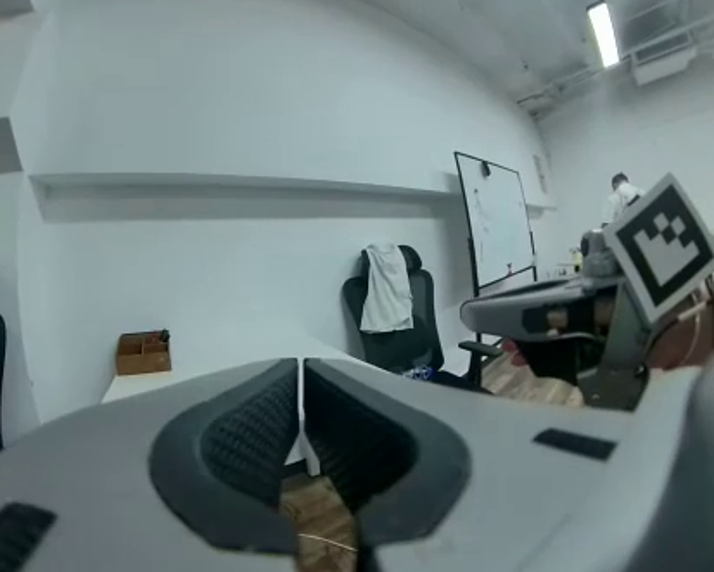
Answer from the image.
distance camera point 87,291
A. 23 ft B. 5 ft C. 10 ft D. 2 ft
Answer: D.
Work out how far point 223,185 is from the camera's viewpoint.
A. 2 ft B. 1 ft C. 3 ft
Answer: C.
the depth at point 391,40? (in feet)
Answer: 5 ft
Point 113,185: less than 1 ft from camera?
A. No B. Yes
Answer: A.
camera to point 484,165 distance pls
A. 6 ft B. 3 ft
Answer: A.
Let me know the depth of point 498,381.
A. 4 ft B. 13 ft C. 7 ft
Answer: C.
